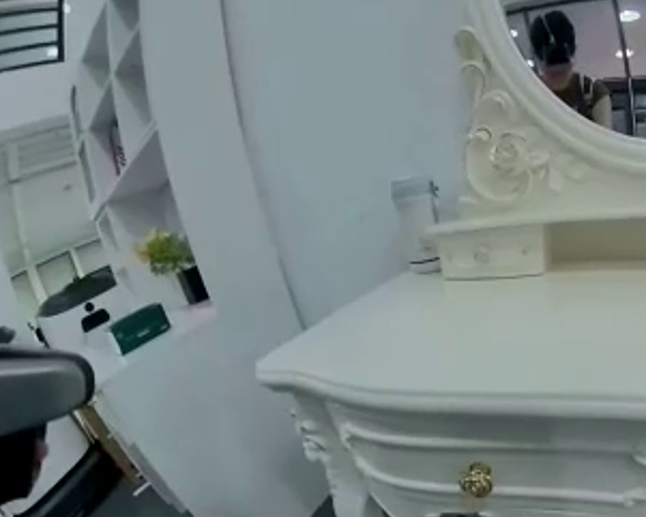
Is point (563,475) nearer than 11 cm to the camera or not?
no
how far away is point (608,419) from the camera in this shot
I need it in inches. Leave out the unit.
5.0
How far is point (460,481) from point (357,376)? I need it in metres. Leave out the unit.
0.139
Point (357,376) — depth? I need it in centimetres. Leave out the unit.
28.3
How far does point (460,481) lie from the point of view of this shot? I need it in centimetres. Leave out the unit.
22.3
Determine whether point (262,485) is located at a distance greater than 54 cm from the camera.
yes
